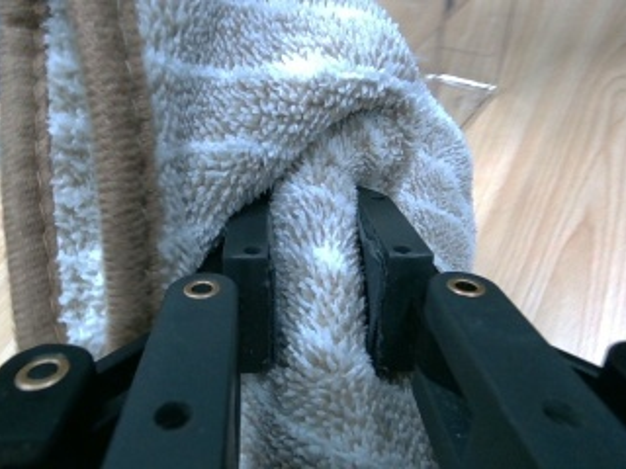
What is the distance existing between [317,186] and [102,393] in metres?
0.06

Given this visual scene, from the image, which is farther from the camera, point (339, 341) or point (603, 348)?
point (603, 348)

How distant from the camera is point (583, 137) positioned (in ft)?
0.79

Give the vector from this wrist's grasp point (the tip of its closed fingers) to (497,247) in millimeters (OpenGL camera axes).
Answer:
(85, -4, -94)

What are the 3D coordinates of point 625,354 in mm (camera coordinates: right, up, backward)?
(45, -18, -65)

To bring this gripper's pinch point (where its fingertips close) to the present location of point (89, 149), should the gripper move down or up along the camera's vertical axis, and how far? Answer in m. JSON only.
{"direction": "up", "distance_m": 0.020}

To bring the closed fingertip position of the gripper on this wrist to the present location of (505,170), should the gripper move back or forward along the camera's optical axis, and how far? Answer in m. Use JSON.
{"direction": "forward", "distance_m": 0.122}

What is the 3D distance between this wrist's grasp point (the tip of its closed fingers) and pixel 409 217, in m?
0.03

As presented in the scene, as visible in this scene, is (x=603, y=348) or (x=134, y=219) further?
(x=603, y=348)

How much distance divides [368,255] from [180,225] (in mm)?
41

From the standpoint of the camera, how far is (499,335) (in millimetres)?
66

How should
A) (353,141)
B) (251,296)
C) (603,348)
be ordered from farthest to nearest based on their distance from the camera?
(603,348)
(353,141)
(251,296)

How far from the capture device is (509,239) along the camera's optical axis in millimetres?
208

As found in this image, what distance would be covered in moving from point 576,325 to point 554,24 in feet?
0.78

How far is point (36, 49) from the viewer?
0.08m

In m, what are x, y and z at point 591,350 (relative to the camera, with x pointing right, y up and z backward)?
(0.107, -0.045, -0.171)

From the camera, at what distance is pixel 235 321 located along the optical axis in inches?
2.62

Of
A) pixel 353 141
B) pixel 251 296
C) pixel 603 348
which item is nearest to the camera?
pixel 251 296

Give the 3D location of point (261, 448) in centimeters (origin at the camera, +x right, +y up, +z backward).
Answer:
(-1.0, -4.3, -8.4)

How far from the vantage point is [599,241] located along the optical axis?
7.87 inches

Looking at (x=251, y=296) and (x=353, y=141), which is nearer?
(x=251, y=296)

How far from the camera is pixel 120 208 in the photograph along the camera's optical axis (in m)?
0.08

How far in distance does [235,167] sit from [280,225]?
0.64 inches

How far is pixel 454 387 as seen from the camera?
73 mm

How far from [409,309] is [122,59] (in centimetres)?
7.5

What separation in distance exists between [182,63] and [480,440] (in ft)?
0.28

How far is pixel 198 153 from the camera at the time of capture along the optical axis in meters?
0.09
